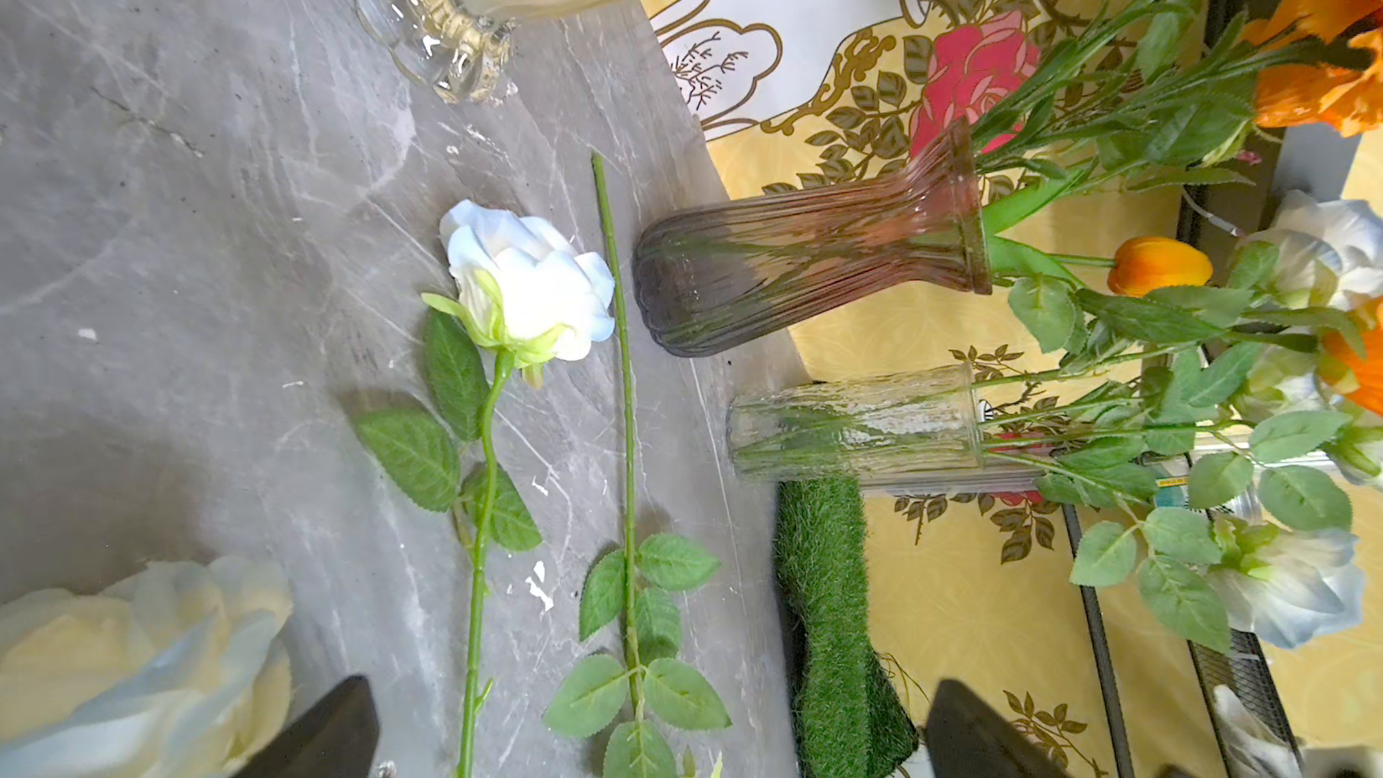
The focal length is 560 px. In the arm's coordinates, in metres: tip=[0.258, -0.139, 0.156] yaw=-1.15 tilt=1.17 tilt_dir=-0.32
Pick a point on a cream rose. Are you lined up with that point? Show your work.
Cream rose: pixel (49, 688)
Where the gripper would land if lowered straight down: (295, 655)
Offset right in the picture ≈ -0.049 m
Offset up in the picture ≈ 0.001 m
Picture right, in the arm's axes = (cos(yaw), sin(yaw)) = (cos(-1.15), sin(-1.15)) = (0.408, -0.913)
Picture up, in the arm's axes = (-sin(yaw), cos(yaw)) = (0.913, 0.408)
Move = offset right × picture right + offset up × picture up = -0.049 × (0.408, -0.913) + 0.001 × (0.913, 0.408) = (-0.019, 0.045) m
Goal = tip + move = (0.258, -0.139) + (-0.019, 0.045) = (0.239, -0.094) m
Length of the move = √((-0.019)² + 0.045²) = 0.049 m
Lined up (within 0.02 m)? 0.049 ≥ 0.02, so no
